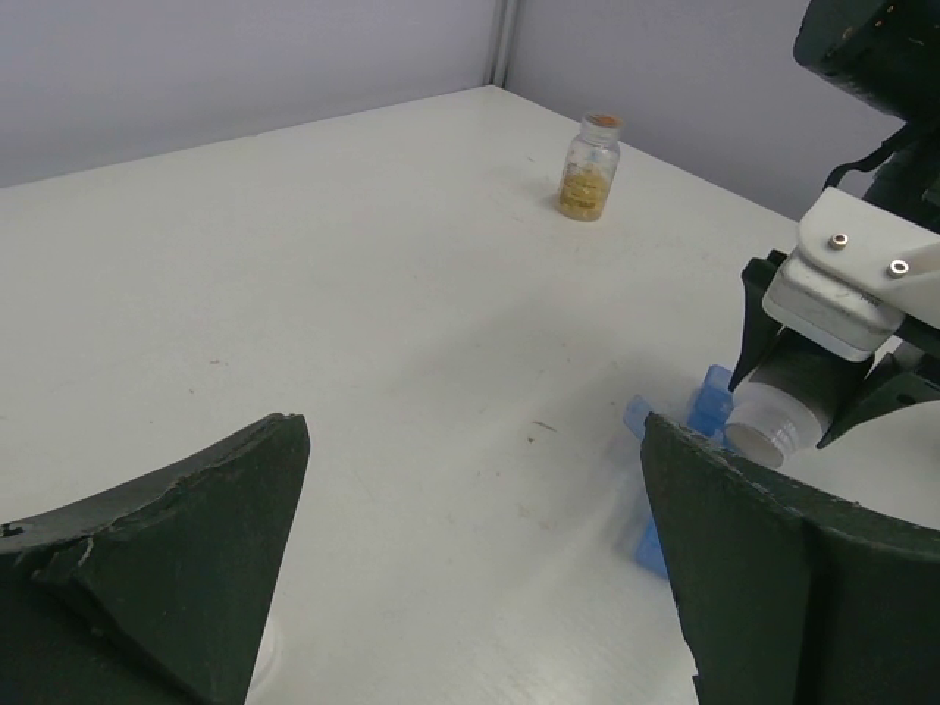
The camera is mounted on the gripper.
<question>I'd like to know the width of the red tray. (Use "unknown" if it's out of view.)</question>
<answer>unknown</answer>
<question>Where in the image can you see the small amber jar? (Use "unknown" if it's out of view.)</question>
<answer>(x=589, y=168)</answer>
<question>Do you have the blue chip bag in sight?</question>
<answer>no</answer>
